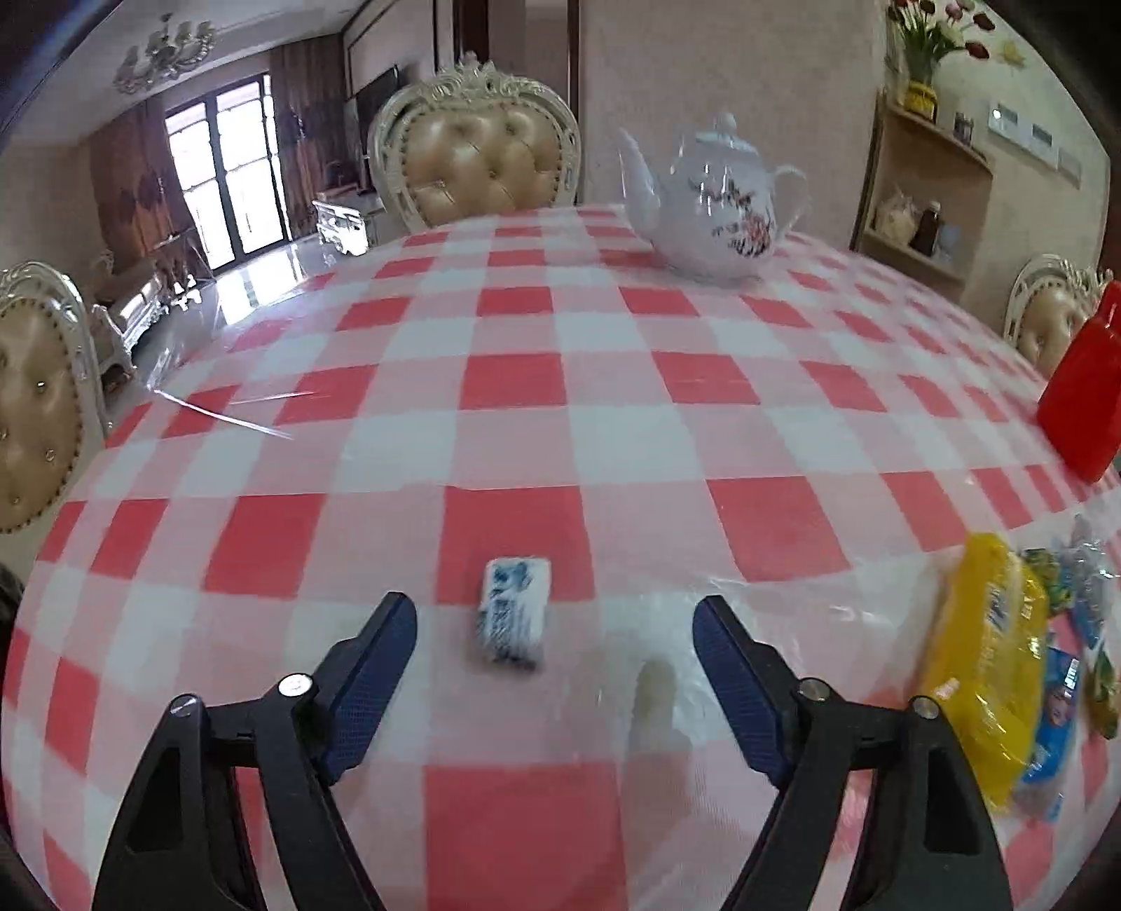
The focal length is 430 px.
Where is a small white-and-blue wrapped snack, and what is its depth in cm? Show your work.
Pixel: (513, 617)
Opposite edges: (478, 606), (545, 614)
Apparent size = sqrt((545 - 478)**2 + (614 - 606)**2) = 67 px
True size ~ 2.0 cm
Distance = focal length * true size / apparent size = 430 * 2.0 / 67 = 12.8 cm
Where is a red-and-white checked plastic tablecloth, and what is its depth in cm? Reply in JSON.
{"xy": [511, 392], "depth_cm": 22.3}
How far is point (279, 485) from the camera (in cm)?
17.7
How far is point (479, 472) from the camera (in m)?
0.184
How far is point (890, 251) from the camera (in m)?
0.679
